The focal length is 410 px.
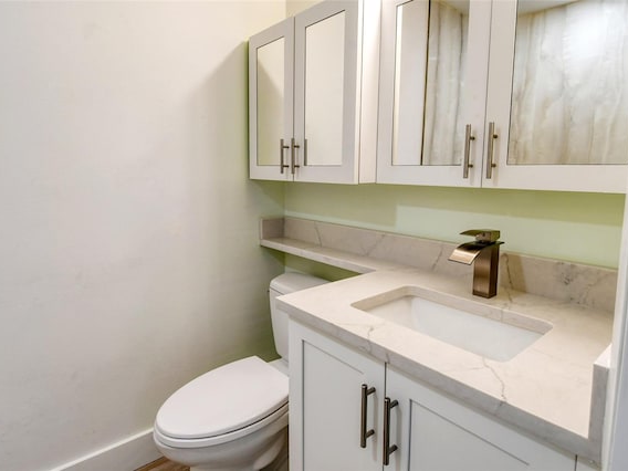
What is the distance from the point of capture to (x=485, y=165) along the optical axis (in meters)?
1.07

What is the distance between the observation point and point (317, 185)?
6.14 feet

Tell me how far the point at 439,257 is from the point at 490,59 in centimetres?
63

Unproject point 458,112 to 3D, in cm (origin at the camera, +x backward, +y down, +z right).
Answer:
(-117, -35, 41)

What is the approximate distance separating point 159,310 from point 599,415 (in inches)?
60.2

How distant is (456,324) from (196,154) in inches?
47.0

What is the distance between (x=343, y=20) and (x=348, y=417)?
1196 mm

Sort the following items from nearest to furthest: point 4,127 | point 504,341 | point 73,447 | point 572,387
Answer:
point 572,387
point 504,341
point 4,127
point 73,447

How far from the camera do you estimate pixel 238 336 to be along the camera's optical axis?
1935mm

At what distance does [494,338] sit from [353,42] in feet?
3.22

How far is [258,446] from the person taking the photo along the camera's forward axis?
135 cm

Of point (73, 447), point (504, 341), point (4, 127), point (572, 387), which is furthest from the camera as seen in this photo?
point (73, 447)

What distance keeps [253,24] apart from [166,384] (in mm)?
1582

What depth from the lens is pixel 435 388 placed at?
806 mm

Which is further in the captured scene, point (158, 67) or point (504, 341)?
point (158, 67)

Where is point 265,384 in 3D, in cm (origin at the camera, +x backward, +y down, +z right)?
(-150, 54, -17)

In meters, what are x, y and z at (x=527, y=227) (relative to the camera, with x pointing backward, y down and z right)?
(-1.20, -0.02, 0.63)

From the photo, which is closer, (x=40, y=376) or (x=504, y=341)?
(x=504, y=341)

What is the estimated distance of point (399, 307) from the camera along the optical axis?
49.7 inches

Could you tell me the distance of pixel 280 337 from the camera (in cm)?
173

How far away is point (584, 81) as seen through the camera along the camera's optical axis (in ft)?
3.16

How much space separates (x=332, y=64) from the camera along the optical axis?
4.64 feet
